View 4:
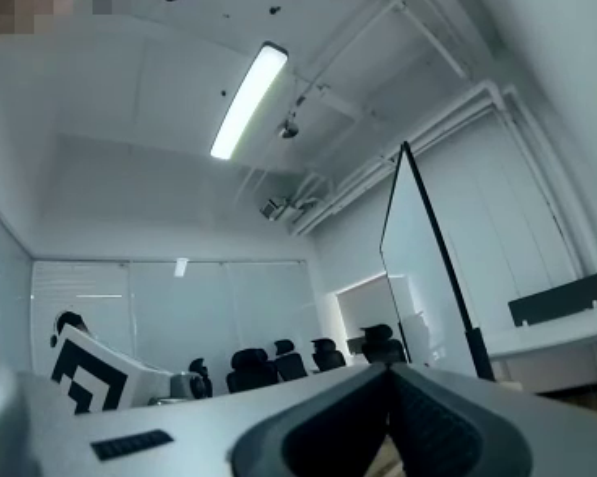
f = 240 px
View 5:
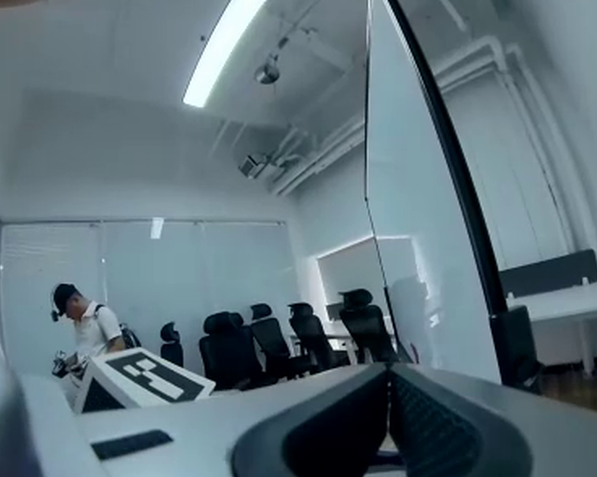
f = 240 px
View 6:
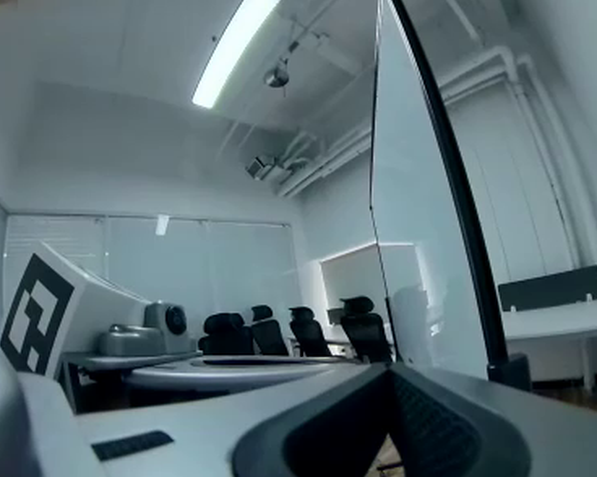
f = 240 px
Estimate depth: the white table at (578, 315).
The depth is 0.79 m.
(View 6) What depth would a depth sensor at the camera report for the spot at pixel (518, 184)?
I'd estimate 1.40 m.
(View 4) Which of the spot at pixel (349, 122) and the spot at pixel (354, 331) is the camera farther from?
The spot at pixel (354, 331) lies farther out.
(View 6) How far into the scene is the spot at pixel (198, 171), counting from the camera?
Roughly 3.35 m.
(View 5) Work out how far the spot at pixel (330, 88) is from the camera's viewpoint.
That's 2.77 m.
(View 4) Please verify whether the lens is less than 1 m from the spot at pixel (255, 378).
no
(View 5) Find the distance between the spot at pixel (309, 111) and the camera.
About 3.15 m from the camera.
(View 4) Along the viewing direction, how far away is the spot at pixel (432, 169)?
Close to 2.27 m.
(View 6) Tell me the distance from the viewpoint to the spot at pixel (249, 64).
Approximately 2.47 m.
